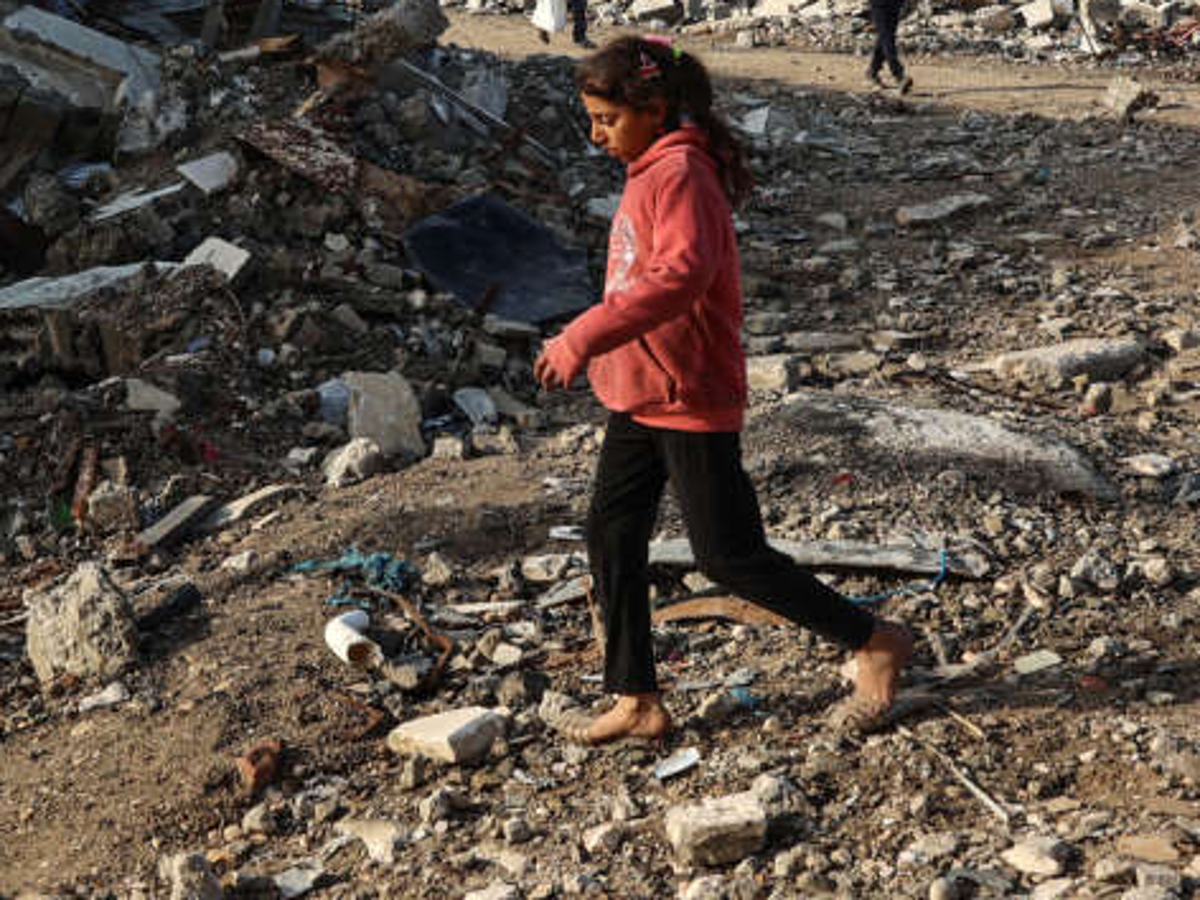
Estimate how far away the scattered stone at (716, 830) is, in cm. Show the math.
Opposite edges: (664, 827), (769, 827)
Actual span ≈ 17.5 cm
Span in the image = 769 - 664 = 105 px
Focal length ≈ 1870 px
Distance = focal length * actual span / span in the image = 1870 * 17.5 / 105 = 311.7 cm
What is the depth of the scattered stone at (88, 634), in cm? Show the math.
Opposite edges: (89, 560), (89, 688)
Actual span ≈ 29.9 cm
Span in the image = 688 - 560 = 128 px
Distance = focal length * actual span / span in the image = 1870 * 29.9 / 128 = 436.8 cm
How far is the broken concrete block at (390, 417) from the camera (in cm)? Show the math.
Opposite edges: (388, 372), (388, 461)
Actual span ≈ 28.7 cm
Span in the image = 461 - 372 = 89 px
Distance = focal length * actual span / span in the image = 1870 * 28.7 / 89 = 603.0 cm
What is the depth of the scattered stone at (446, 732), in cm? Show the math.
Opposite edges: (385, 740), (505, 733)
Actual span ≈ 23.5 cm
Span in the image = sqrt((505 - 385)^2 + (740 - 733)^2) = 120 px
Distance = focal length * actual span / span in the image = 1870 * 23.5 / 120 = 366.2 cm
